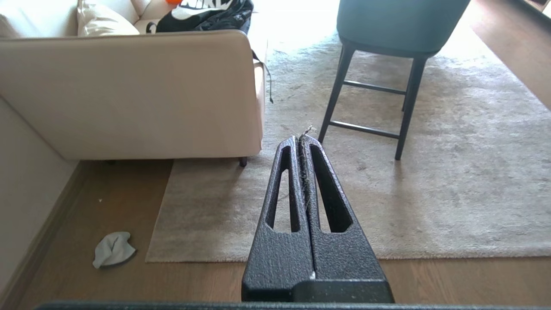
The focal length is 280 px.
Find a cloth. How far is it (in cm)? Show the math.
Pixel: (113, 248)
Edges: (106, 235), (117, 264)
Size in the image = √((117 - 106)² + (264 - 235)²) = 31 px
Actual size ≈ 11.4 cm
Distance from the camera = focal length · actual size / size in the image = 280 · 11.4 / 31 = 103.0 cm
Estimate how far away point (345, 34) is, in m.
0.975
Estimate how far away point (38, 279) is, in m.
1.013
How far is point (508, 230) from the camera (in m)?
1.077
